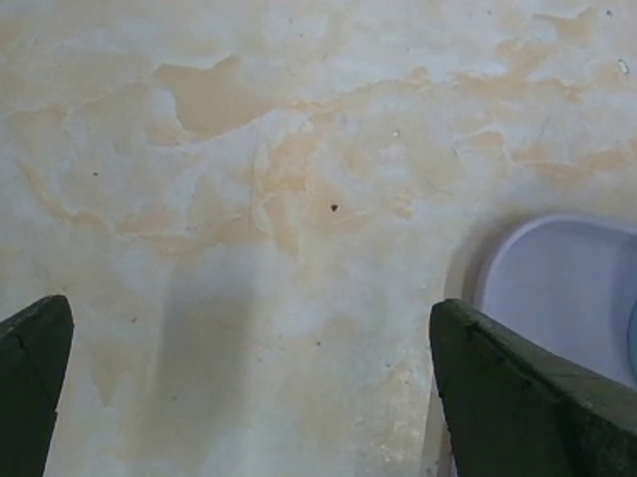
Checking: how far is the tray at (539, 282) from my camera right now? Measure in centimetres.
about 24.6 centimetres
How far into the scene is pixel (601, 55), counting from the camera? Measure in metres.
about 0.271 metres
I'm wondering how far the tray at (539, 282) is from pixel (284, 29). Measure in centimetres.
about 13.1 centimetres
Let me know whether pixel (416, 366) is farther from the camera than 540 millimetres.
no
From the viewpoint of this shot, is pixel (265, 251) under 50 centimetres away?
yes
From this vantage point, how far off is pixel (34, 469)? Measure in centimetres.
about 12.1 centimetres
